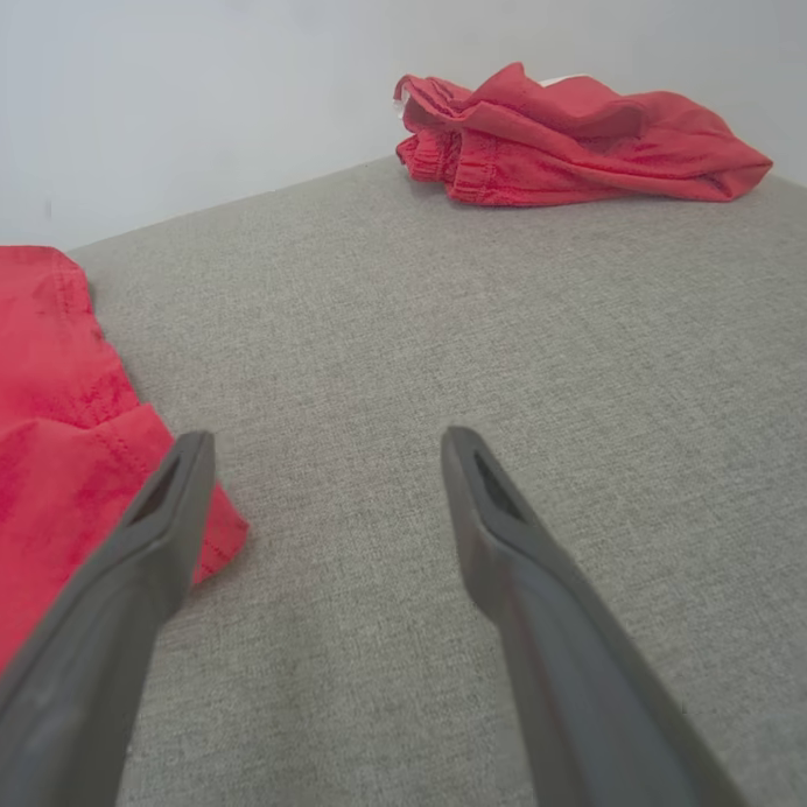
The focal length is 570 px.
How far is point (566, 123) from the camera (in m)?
0.277
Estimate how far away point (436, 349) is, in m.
0.221
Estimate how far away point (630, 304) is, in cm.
22.2
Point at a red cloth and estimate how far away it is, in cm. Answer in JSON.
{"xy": [525, 144], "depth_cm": 27.9}
